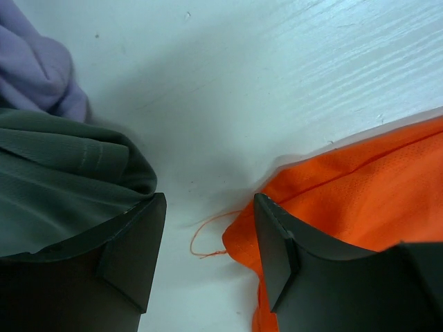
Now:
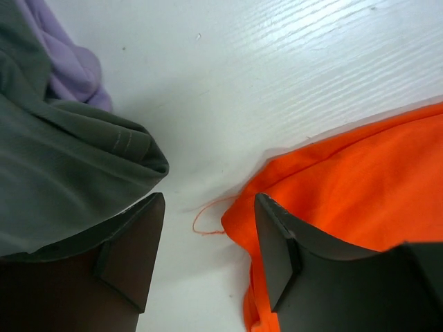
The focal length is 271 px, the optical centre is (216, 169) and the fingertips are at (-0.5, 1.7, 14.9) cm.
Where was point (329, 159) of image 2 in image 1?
[358, 172]
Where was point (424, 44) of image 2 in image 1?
out of view
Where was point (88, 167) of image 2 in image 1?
[53, 191]
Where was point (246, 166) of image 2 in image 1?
[253, 176]
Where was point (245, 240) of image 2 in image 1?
[250, 260]
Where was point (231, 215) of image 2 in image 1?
[234, 232]
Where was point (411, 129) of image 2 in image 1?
out of view
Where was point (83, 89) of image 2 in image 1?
[46, 92]
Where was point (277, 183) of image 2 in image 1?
[290, 199]
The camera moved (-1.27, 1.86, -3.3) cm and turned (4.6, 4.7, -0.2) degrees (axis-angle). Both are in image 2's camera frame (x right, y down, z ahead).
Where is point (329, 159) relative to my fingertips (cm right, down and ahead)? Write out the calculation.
Match in image 1: (358, 172)
Lens distortion: small
With the camera's turn undone = (358, 172) rotated by (-4.6, -4.7, 0.2) degrees = (331, 194)
Parallax in y = 194 - 159 = 35 px
Pixels from centre = 194 - 169 = 25 px
Depth = (focal length * move down - pixels from centre * move ahead) / parallax = (271 * 1.86 - 25 * (-3.3)) / 35 = (504.06 - (-82.5)) / 35 = 586.56 / 35 = 16.8 cm
Right of the camera = (x - centre x) * depth / focal length = (329 - 216) * 16.8 / 271 = 7.0 cm
Down from the camera = (y - centre y) * depth / focal length = (159 - 169) * 16.8 / 271 = -0.6 cm
From the fingertips = (right, down, depth) - fingertips = (7.0, -0.6, 16.8) - (-0.5, 1.7, 14.9) = (7.5, -2.3, 1.9) cm
Would closing now pinch that exact spot? no
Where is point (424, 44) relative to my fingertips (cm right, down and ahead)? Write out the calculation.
Match in image 1: out of view, so can't triangulate
Depth by eye ~ 15.9 cm
Right of the camera ~ 12.4 cm
Down from the camera ~ -7.5 cm
From the fingertips = (right, down, depth) - fingertips = (12.4, -7.5, 15.9) - (-0.5, 1.7, 14.9) = (12.9, -9.2, 1.0) cm
Would closing now pinch that exact spot? no
